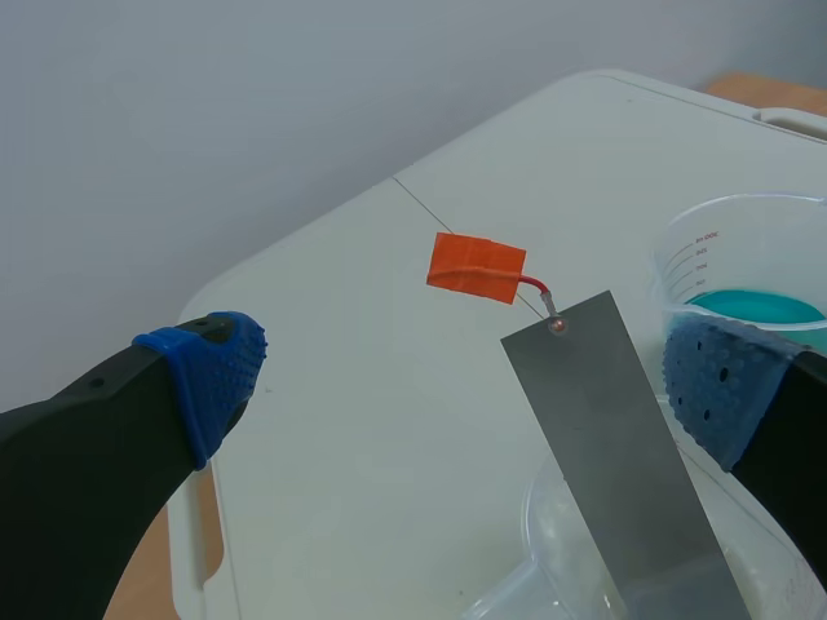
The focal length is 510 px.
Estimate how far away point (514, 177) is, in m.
0.486
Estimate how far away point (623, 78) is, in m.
0.547
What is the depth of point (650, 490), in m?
0.200
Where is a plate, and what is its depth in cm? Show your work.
Location: (620, 439)
Endpoints: (575, 500), (678, 455)
Span in the image = √((678 − 575)² + (500 − 455)²) = 112 px
Physical span ≈ 4.4 cm
Distance = focal length × physical span / span in the image = 510 × 4.4 / 112 = 20.0 cm
